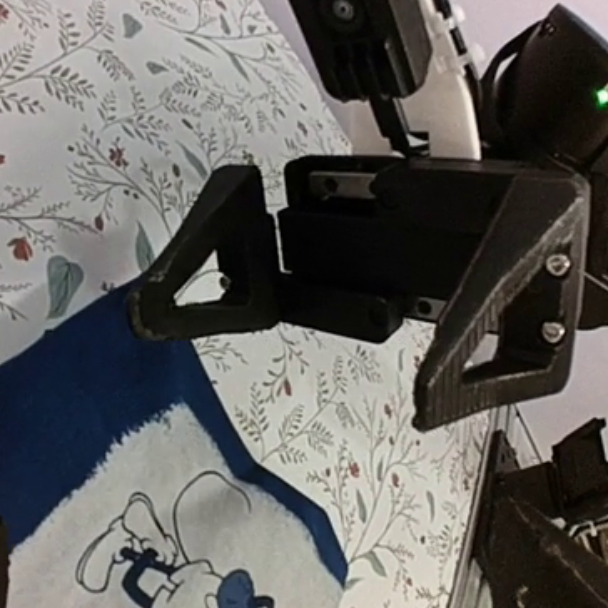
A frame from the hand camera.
How far do you have to raise or lower the gripper, in its own frame, to point straight at the cloth located at column 161, row 548? down by 110 mm
Tell me how much farther the gripper must advance to line up with the cloth located at column 161, row 548. 73 mm
Which way is the cloth located at column 161, row 548, left or right of the gripper jaws? left
